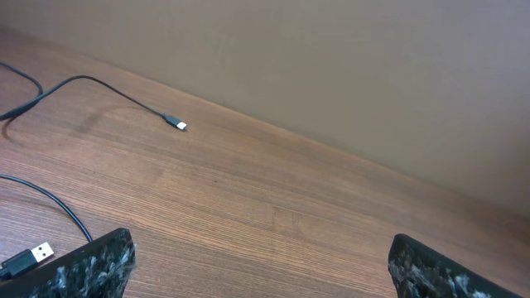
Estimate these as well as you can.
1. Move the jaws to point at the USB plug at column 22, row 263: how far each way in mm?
Move the gripper 190 millimeters left and 100 millimeters down.
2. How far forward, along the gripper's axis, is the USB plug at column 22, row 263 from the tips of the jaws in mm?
77 millimeters ahead.
